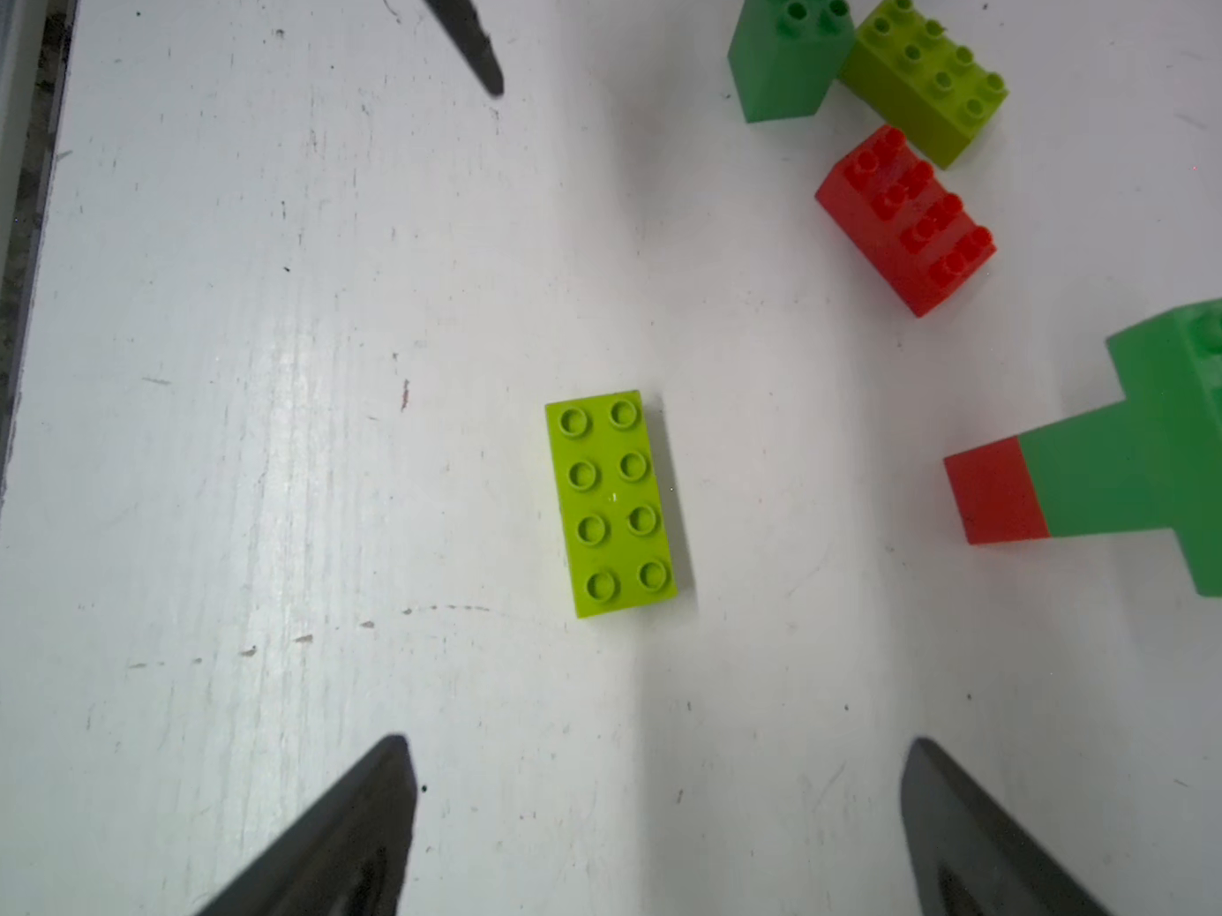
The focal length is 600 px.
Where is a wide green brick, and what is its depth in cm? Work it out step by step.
Position in the image: (598, 429)
Opposite edges: (561, 511), (659, 494)
Apparent span = √((659 - 561)² + (511 - 494)²) = 99 px
Real span ≈ 3.1 cm
Depth = focal length · real span / apparent span = 600 · 3.1 / 99 = 18.8 cm
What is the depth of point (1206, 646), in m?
0.229
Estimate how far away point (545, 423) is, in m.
0.211
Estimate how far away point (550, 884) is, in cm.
18.1
